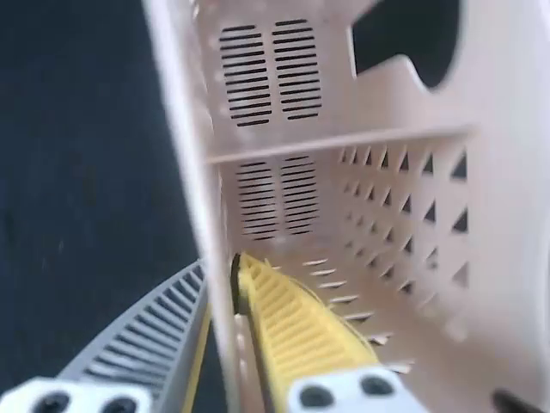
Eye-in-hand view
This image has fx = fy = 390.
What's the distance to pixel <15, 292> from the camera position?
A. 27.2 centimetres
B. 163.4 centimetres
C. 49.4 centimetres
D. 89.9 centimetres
A.
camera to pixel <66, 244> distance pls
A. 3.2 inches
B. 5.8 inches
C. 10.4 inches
C.
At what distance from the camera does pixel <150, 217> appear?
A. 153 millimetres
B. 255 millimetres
B.
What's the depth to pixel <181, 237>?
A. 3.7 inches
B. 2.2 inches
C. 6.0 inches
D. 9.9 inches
D.
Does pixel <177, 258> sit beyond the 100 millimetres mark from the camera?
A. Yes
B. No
A.
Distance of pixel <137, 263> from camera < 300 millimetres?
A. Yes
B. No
A.
